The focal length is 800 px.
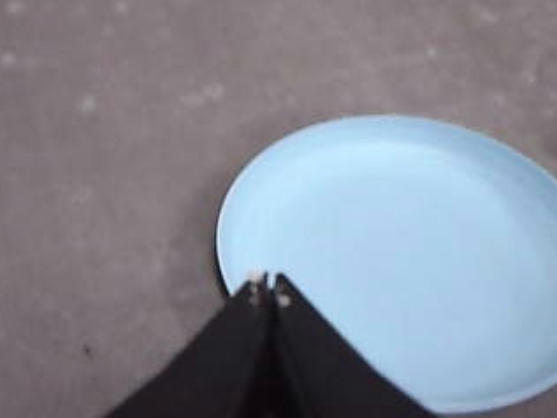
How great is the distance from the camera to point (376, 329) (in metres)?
0.411

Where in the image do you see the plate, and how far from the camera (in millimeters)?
[415, 257], 445 millimeters

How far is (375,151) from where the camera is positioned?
49.4 cm

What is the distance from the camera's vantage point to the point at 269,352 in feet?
0.363

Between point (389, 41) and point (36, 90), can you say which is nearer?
point (36, 90)

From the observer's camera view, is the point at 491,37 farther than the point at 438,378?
Yes

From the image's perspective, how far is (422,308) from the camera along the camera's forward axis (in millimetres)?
421

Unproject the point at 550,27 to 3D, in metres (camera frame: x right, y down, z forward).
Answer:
(0.215, -0.144, 0.625)

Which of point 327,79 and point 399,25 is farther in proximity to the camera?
point 399,25

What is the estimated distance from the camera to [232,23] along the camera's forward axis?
612 millimetres

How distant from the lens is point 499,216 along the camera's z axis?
465 millimetres

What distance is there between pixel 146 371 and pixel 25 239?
0.370 feet

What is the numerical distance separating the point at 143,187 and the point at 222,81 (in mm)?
116

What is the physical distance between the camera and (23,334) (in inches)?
15.92

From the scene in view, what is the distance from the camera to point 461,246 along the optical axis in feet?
1.479

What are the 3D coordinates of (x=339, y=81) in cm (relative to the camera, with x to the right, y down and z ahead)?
(4.4, -9.1, 56.4)

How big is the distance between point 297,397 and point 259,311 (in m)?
0.023
